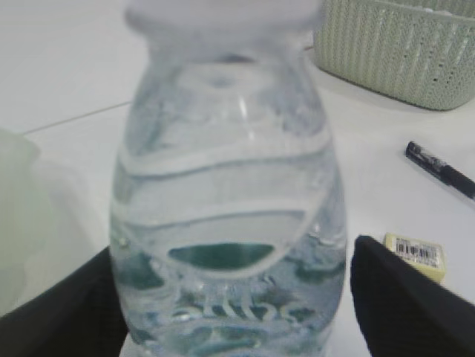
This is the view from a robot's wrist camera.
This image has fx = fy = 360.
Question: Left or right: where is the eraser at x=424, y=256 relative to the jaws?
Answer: Right

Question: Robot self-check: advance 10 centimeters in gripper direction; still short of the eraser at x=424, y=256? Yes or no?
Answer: No

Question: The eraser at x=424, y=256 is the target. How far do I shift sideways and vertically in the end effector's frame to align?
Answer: Right: 10.8 centimeters and down: 5.5 centimeters

